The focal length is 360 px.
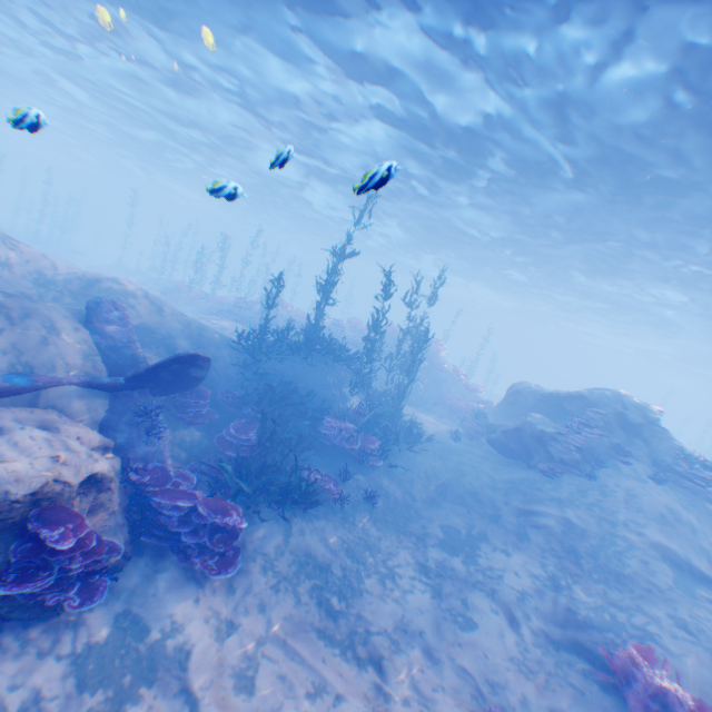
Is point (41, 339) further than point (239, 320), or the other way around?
point (239, 320)

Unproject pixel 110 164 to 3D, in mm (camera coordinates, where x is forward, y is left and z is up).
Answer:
(51719, 35637, 27880)

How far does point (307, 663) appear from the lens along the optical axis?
6.21 m

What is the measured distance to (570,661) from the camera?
6.93 meters

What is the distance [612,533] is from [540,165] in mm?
14080

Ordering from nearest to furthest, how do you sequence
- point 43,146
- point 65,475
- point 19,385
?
point 65,475, point 19,385, point 43,146

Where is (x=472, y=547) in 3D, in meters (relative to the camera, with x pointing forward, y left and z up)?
(9.46, -3.09, -5.10)

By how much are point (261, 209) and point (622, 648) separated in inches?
1937

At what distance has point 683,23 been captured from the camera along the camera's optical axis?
7.97 m

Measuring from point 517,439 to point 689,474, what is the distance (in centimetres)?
515

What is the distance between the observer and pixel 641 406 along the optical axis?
13406 mm

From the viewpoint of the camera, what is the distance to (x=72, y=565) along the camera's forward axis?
4910mm

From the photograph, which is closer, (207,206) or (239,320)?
(239,320)

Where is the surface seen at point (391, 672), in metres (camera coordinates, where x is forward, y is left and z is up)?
(6.41, -0.63, -5.70)

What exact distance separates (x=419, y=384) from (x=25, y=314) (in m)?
18.8

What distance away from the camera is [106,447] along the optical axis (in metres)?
7.14

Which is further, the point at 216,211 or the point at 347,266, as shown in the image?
the point at 347,266

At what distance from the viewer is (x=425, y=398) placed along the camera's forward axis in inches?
897

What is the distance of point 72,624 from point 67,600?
0.74 m

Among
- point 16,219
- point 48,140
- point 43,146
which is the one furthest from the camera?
point 43,146

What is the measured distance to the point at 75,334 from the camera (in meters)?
7.95

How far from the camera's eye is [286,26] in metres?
12.3

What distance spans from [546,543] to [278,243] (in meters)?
75.1
